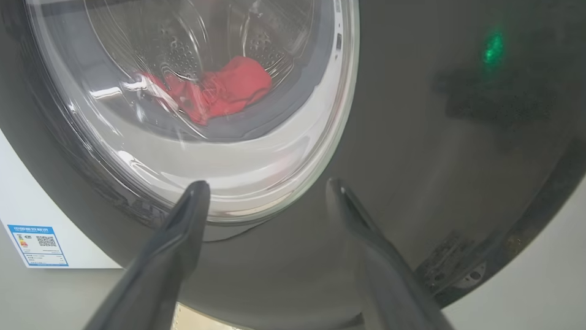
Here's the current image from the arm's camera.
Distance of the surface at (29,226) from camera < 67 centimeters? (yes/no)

yes

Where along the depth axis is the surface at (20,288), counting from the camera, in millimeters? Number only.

491

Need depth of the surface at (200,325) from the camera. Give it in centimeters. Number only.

51.0

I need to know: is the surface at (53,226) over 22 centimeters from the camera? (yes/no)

yes

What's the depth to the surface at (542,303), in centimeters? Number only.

71.5

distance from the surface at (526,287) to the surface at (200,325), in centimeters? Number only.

73.4

